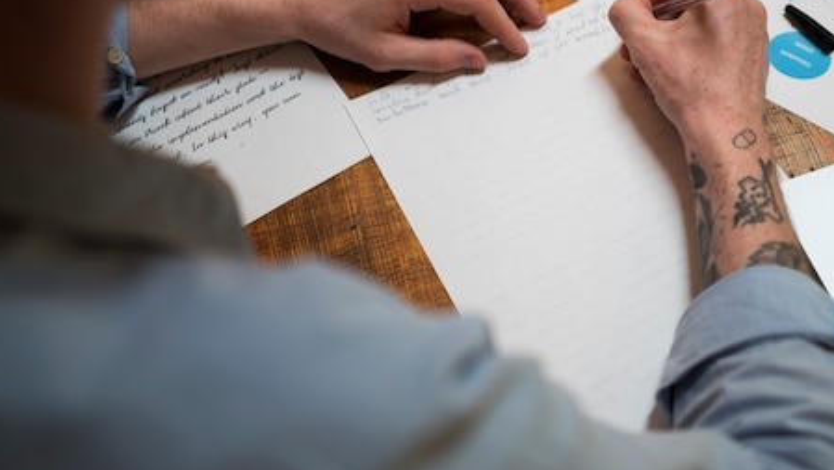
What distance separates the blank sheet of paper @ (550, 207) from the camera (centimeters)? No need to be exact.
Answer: 54 centimeters
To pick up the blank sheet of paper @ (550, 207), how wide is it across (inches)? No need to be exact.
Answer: 7 inches
